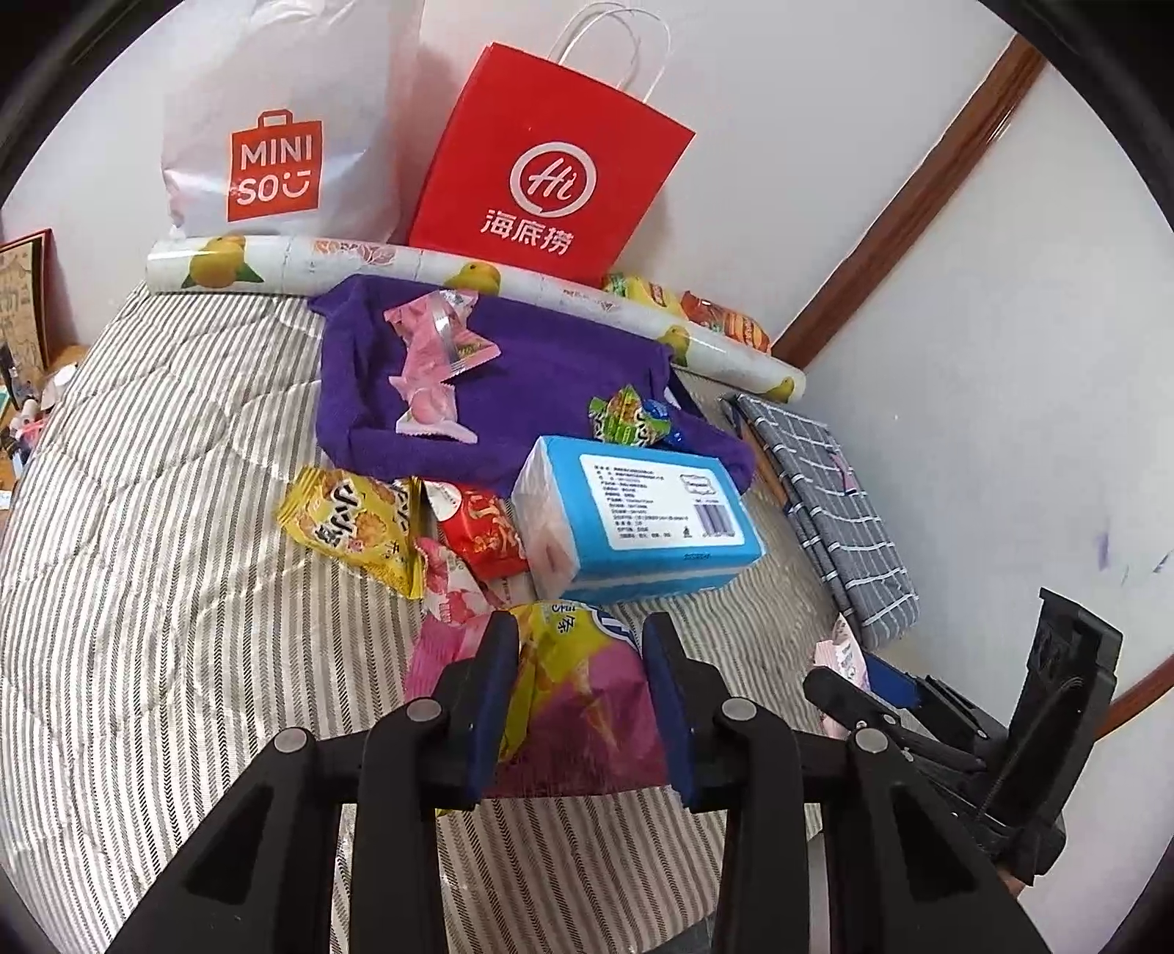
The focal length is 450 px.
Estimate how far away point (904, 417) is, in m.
0.602
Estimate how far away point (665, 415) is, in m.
0.423
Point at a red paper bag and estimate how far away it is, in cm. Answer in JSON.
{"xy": [544, 169], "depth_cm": 34.1}
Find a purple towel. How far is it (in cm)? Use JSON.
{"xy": [529, 382], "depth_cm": 38.5}
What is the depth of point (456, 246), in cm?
39.2
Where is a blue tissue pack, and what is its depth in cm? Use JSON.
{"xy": [646, 514], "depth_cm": 26.1}
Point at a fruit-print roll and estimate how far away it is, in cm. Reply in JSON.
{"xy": [367, 261], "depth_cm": 31.8}
